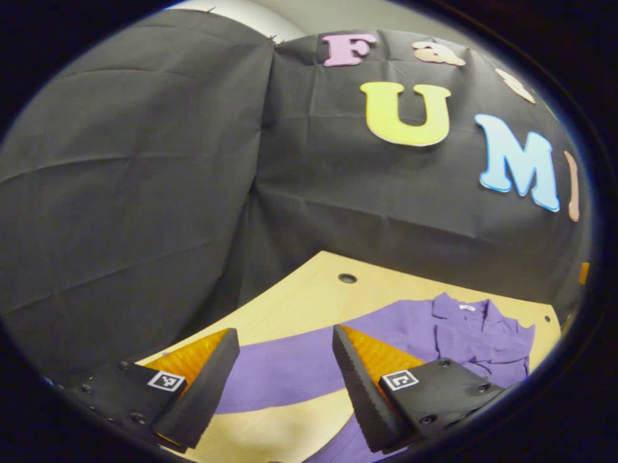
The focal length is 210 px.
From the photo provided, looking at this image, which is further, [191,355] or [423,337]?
[423,337]

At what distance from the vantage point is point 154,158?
470mm

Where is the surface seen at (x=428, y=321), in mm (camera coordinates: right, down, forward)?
(282, 230, 373)

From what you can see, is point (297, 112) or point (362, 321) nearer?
point (362, 321)

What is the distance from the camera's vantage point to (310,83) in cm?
75.2

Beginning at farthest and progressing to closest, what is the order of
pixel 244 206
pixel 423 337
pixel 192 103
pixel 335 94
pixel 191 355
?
pixel 244 206 > pixel 335 94 > pixel 192 103 > pixel 423 337 > pixel 191 355

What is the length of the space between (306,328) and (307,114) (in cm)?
90.4

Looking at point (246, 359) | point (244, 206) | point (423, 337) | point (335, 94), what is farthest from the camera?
point (244, 206)

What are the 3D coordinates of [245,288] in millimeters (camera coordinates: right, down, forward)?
(-356, 370, 1091)

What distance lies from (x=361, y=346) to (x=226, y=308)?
0.971 meters

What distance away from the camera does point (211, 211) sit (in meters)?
0.736

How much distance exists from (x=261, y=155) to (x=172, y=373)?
1007 millimetres

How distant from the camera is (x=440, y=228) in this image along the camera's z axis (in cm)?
58.5

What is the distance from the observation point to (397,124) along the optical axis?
0.606 m

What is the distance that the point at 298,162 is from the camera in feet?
2.711

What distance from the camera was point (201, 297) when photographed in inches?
28.83

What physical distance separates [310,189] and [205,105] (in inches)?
23.29

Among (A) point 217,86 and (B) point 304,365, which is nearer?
(B) point 304,365

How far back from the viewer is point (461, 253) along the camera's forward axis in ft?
1.818

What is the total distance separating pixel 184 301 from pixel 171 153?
624 millimetres

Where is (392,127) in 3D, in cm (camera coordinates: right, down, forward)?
(31.5, -42.7, 62.0)

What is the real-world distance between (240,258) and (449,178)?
0.982 m

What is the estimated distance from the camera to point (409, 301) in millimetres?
426
